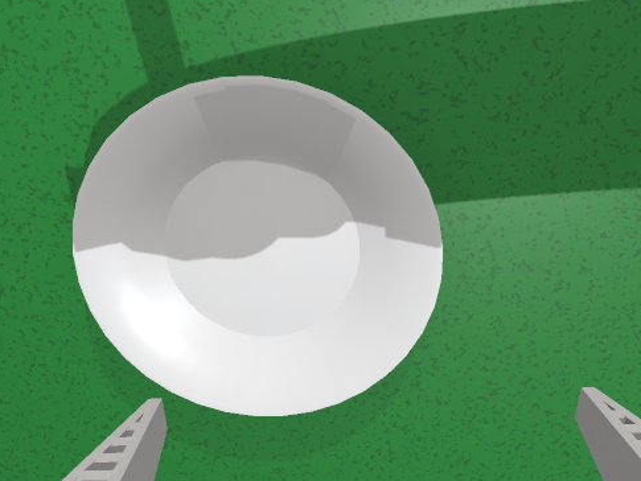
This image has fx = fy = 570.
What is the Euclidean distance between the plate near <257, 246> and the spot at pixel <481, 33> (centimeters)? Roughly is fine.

13 centimeters.

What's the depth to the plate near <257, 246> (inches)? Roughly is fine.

11 inches.

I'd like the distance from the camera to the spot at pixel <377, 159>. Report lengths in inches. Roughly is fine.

9 inches.

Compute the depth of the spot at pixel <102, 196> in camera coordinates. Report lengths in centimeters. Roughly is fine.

25 centimeters.

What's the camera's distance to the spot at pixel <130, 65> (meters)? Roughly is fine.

0.24 meters.

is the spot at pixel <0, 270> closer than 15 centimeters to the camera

No.

